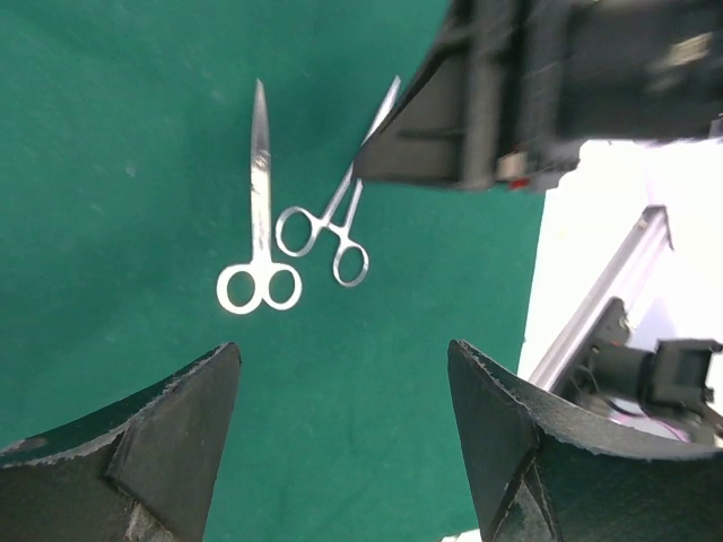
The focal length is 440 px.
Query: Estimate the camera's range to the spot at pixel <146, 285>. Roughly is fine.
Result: The camera is 9 in from the spot at pixel <146, 285>.
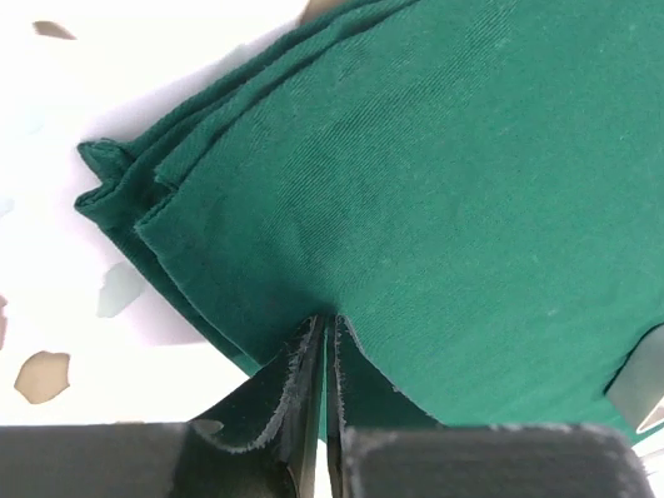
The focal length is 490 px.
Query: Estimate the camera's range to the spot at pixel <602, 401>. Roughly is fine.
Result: The camera is 12 in from the spot at pixel <602, 401>.
